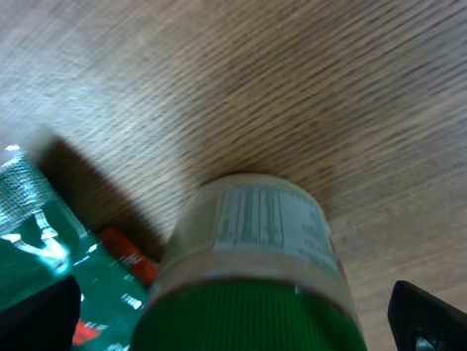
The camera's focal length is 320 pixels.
Right now, the green-lidded jar at (251, 297) is 0.02 m from the gripper tips.
